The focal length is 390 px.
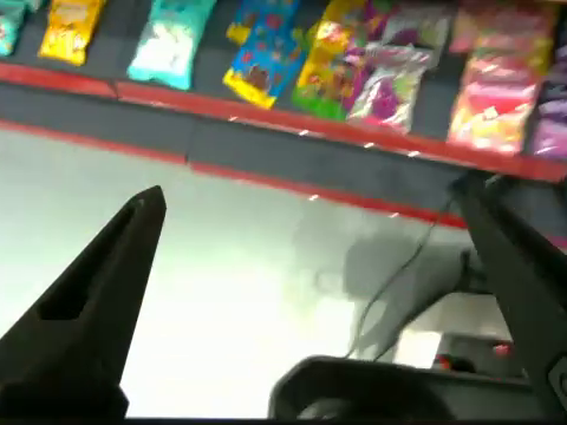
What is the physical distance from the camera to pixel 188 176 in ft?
3.987

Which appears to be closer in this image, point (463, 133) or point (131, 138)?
point (463, 133)

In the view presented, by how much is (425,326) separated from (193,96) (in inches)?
33.13

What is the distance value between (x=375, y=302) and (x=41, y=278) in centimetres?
108.7

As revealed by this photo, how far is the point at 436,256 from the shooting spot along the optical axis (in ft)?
3.458

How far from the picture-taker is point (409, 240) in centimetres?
107.0

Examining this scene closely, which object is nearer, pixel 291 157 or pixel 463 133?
pixel 463 133

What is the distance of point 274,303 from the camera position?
114.6 cm

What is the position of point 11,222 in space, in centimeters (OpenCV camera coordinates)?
(-92.7, 3.5, 131.8)

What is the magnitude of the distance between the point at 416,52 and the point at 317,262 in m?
0.646

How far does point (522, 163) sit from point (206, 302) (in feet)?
3.022

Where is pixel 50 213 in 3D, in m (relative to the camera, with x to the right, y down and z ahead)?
(-0.771, 0.004, 1.281)

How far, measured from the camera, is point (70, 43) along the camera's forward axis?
30.30 inches

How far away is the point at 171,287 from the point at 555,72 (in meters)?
1.095

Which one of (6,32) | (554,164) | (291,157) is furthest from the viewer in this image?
(291,157)

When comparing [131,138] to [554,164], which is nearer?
[554,164]

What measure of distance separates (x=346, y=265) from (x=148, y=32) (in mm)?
756

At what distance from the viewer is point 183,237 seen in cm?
121.3

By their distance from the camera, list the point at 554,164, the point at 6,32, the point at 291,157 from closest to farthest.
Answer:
the point at 554,164 < the point at 6,32 < the point at 291,157

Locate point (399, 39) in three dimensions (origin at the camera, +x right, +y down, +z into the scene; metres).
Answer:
(0.200, -0.296, 0.662)

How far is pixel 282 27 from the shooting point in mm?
697

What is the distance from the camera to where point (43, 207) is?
4.224 ft

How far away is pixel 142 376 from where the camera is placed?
122.9cm
